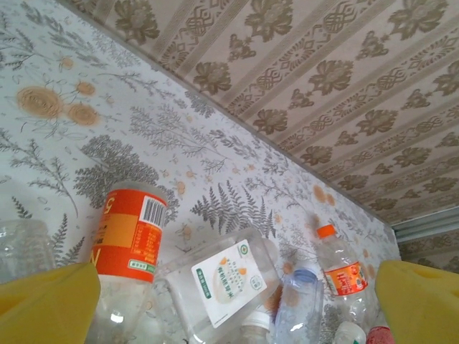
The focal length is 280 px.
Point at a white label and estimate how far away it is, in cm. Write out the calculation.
Pixel: (228, 279)
Opposite edges: (215, 254), (241, 306)
Span in pixels = sqrt((241 - 215)^2 + (306 - 254)^2) = 58 px
Actual span: about 5.9 cm
Depth = focal length * actual span / span in pixels = 280 * 5.9 / 58 = 28.5 cm
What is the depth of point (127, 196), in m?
0.252
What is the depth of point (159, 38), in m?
0.428
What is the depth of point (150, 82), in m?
0.406
